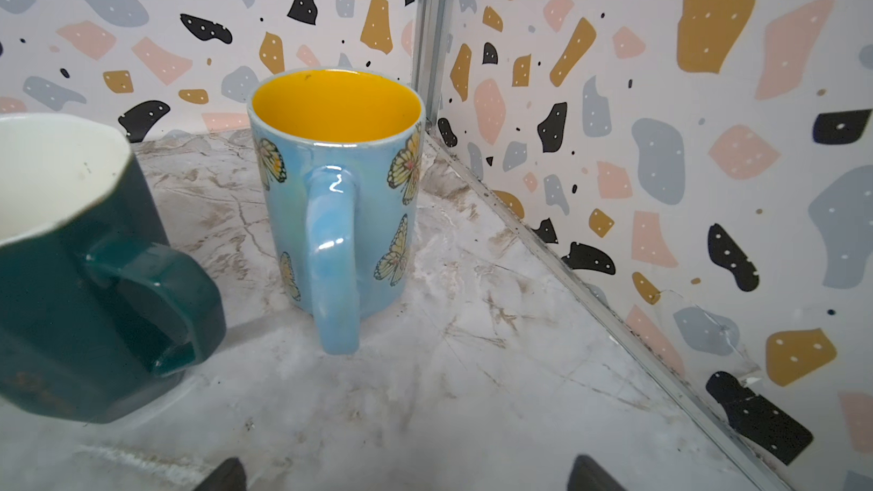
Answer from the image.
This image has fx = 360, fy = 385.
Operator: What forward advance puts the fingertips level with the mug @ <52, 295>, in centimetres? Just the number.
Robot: 3.5
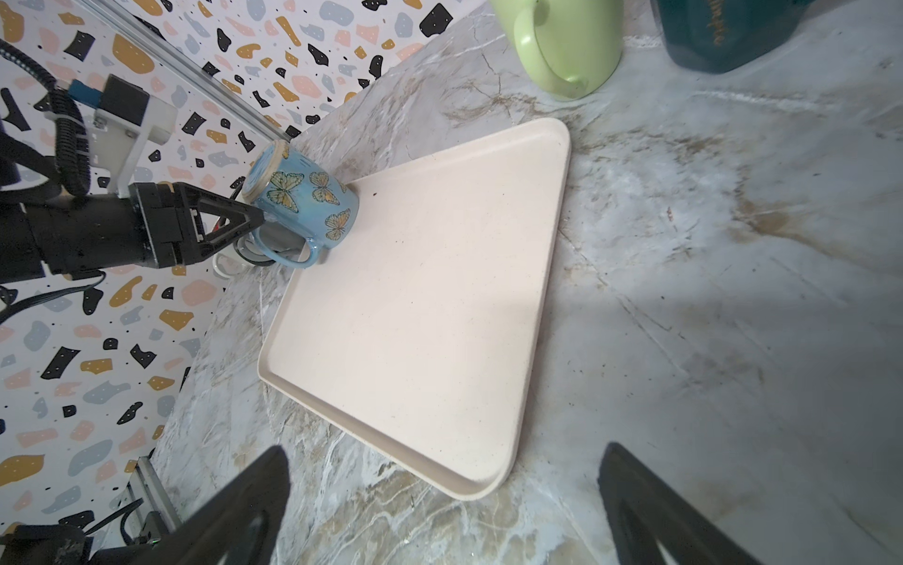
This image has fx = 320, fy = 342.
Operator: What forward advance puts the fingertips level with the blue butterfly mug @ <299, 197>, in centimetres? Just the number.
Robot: 30.9
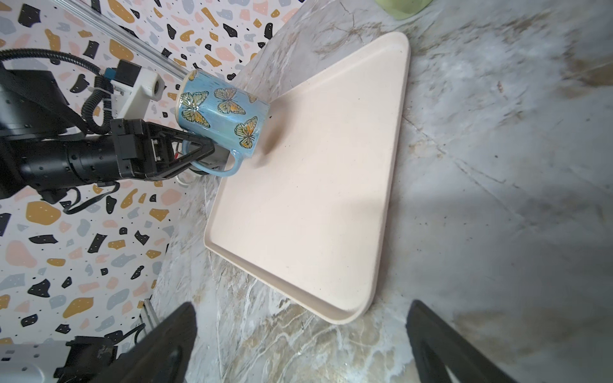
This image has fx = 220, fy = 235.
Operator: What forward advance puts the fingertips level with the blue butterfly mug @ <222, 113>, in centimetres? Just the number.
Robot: 24.0
